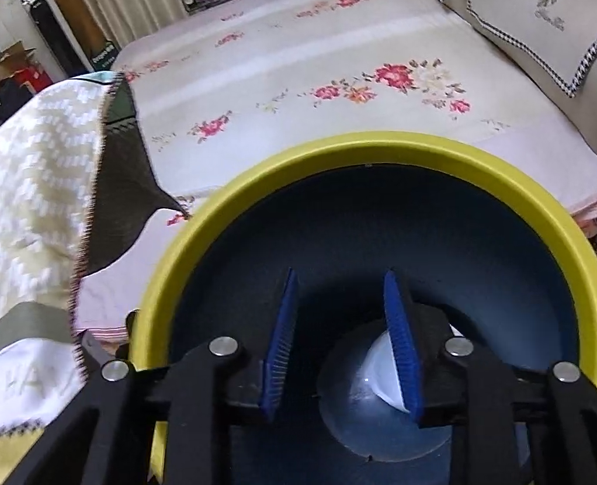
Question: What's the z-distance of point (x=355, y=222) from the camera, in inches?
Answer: The camera is 8.7in from point (x=355, y=222).

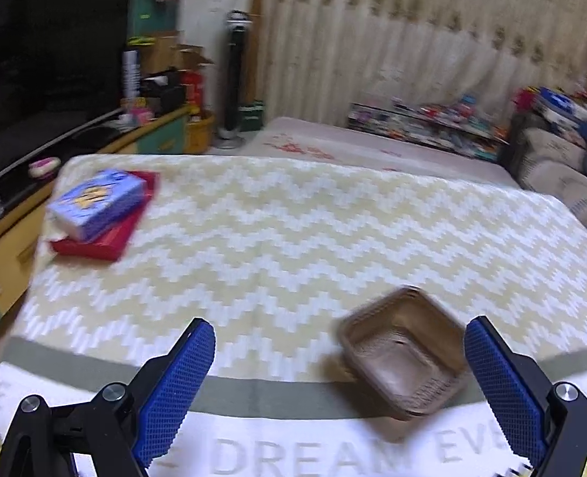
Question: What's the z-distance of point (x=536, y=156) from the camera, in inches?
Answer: The camera is 64.7in from point (x=536, y=156).

